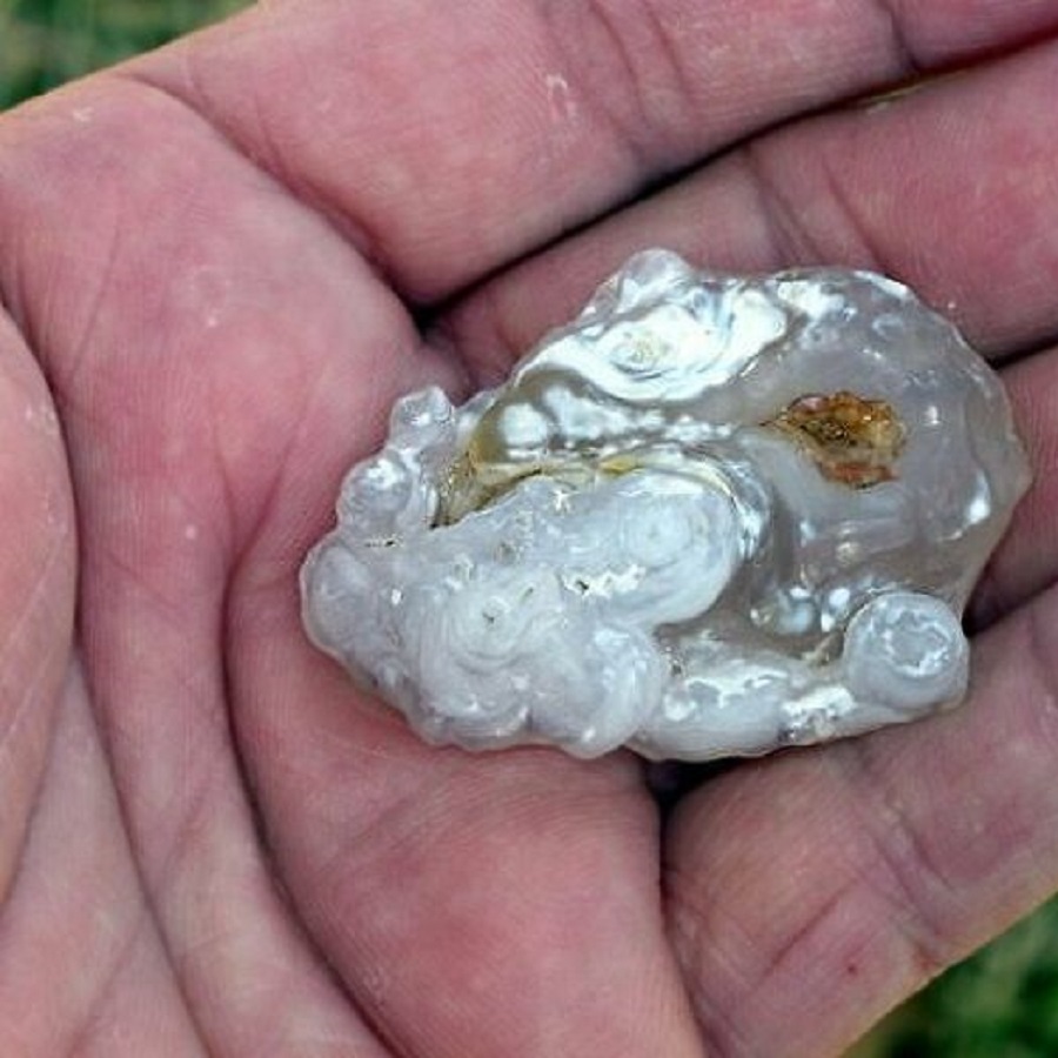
From where the picture was taken, the amber-colored inclusion is about 24.7 centimeters away.
Judging from the image, the translucent stone is about 5.5 centimeters long.
